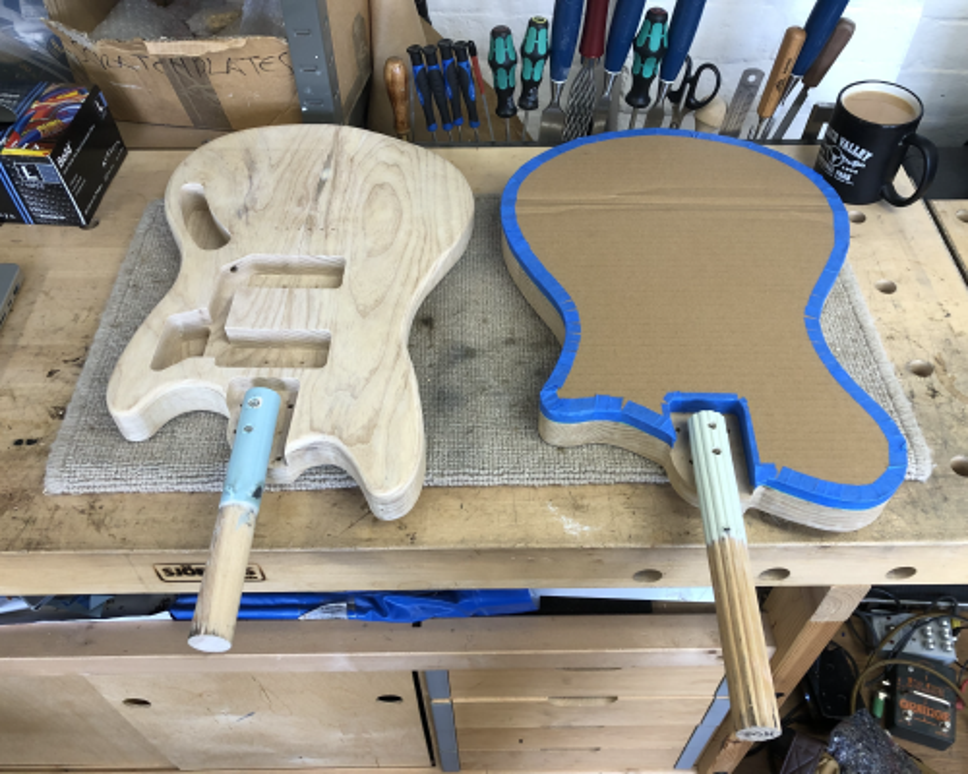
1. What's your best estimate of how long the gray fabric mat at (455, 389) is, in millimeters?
846 millimeters
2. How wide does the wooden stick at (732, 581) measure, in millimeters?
33 millimeters
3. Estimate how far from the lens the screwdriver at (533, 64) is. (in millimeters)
1256 millimeters
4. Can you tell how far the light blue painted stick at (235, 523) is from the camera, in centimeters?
80.1 centimeters
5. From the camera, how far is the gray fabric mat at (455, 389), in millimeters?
1001 millimeters
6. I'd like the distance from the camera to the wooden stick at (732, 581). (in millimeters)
800 millimeters
